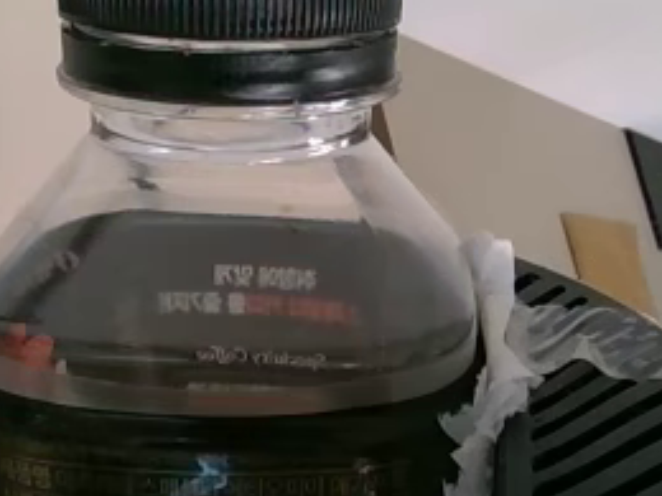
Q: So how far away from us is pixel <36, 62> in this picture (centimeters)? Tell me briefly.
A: Close to 65.0 centimeters.
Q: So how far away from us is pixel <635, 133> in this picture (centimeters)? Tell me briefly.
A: Close to 181.5 centimeters.
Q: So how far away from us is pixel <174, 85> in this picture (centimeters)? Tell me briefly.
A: Close to 9.8 centimeters.
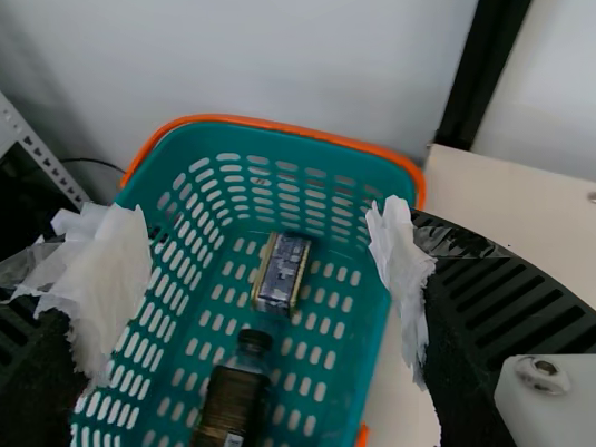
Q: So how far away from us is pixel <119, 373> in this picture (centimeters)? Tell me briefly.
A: Close to 44.3 centimeters.
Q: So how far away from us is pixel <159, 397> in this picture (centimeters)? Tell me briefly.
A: Close to 50.5 centimeters.
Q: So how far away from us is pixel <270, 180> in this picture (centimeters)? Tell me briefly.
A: Close to 51.0 centimeters.
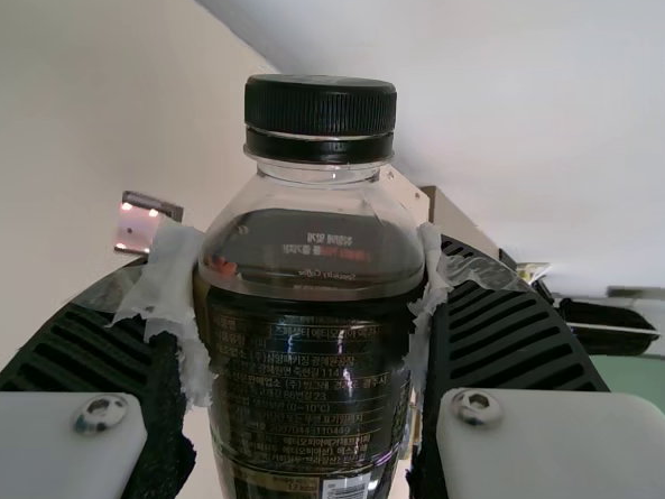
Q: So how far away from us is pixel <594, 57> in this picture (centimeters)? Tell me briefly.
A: Close to 51.2 centimeters.
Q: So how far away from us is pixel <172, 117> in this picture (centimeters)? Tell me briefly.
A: Close to 39.1 centimeters.
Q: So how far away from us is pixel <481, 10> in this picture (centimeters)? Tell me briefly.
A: Close to 46.4 centimeters.
